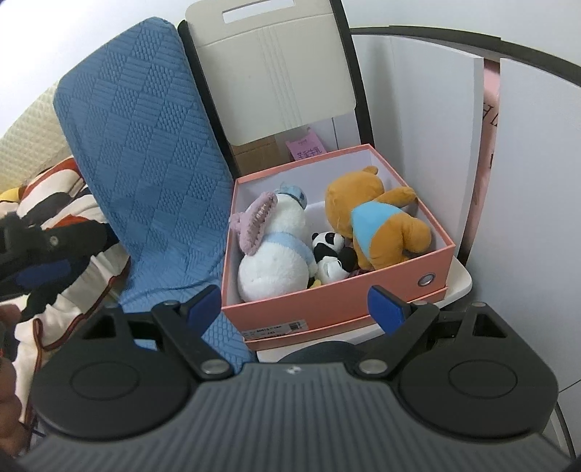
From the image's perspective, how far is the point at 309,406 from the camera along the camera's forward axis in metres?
0.045

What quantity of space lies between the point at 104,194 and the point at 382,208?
0.586 metres

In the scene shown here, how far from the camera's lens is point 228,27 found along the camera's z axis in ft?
1.304

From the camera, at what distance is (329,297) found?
1.020ft

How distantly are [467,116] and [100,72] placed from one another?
64.9 cm

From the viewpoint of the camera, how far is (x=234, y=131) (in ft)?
1.700

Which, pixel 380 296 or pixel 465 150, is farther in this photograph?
pixel 465 150

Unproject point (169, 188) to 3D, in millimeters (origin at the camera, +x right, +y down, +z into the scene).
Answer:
(-265, -85, 526)

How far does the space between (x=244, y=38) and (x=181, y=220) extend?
415 millimetres

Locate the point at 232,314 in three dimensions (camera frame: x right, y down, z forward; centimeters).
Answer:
(-7.6, 10.6, 31.4)

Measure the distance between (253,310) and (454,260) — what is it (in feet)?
1.070

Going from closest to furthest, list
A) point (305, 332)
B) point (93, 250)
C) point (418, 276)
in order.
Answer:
point (418, 276) → point (305, 332) → point (93, 250)

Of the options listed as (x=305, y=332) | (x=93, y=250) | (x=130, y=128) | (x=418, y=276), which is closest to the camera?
(x=418, y=276)

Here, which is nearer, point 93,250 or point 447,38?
point 447,38

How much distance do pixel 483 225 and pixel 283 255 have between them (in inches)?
13.62

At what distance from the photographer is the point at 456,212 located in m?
0.407

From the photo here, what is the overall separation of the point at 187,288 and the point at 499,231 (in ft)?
1.939

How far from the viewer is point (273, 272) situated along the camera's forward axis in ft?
1.123

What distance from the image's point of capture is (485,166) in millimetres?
345

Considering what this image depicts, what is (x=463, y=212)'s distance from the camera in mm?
390

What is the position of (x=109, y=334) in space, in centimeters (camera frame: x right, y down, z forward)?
(-6.3, 3.6, 7.1)

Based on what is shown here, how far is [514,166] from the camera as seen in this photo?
0.271 meters

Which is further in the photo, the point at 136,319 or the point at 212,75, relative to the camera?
the point at 212,75
